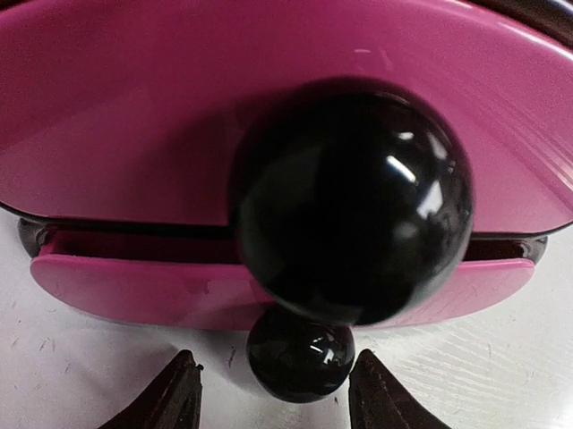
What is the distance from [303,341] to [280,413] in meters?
0.047

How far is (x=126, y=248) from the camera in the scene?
72mm

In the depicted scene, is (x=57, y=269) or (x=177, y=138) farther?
(x=57, y=269)

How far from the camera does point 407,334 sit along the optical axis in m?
0.116

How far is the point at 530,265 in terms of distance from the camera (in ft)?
0.249

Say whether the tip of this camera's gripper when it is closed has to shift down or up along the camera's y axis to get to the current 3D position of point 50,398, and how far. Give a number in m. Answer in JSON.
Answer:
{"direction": "down", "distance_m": 0.027}

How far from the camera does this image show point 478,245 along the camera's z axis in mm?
71

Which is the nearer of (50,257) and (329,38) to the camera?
(329,38)

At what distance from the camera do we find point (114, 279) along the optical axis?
0.075m

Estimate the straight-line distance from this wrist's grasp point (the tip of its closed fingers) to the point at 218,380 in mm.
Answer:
27

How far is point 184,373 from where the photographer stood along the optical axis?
0.080 meters

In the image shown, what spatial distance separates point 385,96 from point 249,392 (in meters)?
0.108

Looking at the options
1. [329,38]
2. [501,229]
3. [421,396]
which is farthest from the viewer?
[421,396]

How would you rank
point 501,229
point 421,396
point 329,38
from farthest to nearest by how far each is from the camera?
point 421,396 > point 501,229 > point 329,38

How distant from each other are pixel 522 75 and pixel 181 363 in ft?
0.352

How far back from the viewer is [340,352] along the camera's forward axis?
0.074 meters

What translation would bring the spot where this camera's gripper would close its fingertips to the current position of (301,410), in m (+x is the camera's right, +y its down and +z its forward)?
(0.009, 0.022, 0.003)

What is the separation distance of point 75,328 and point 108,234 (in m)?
0.075

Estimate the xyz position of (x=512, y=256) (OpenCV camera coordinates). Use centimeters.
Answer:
(7.2, 1.5, 7.5)

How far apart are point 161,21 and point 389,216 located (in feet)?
0.132

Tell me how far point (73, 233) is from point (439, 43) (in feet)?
0.298

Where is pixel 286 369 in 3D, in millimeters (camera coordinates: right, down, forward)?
(2, 42, 72)

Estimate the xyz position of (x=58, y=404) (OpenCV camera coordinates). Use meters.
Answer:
(-0.091, 0.080, 0.085)

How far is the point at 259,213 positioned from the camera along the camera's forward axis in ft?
0.140

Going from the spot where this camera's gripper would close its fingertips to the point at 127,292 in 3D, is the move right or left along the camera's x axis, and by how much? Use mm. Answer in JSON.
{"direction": "left", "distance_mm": 44}

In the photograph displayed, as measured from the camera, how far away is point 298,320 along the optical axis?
7.6 centimetres

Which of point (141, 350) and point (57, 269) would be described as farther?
point (141, 350)
